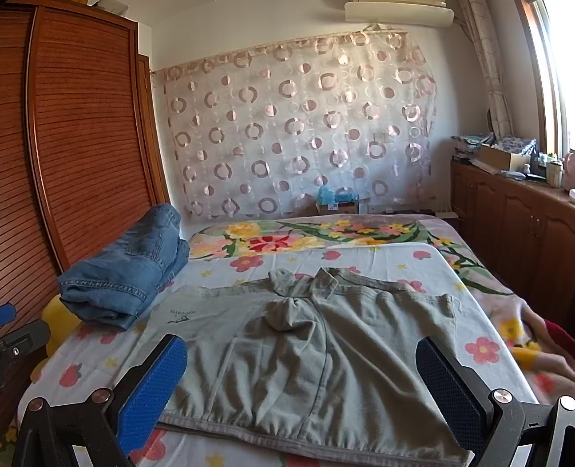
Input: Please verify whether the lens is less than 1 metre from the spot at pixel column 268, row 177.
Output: no
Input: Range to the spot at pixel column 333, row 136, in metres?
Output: Its depth is about 2.194 metres.
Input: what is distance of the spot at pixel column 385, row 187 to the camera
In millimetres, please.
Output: I'd estimate 2214 millimetres.
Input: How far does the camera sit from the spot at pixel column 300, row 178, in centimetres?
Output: It's 232.4 centimetres away.
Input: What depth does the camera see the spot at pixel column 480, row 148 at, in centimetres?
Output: 163.5 centimetres, roughly.
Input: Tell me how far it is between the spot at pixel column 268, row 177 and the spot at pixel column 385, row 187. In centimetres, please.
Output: It's about 94.5 centimetres.
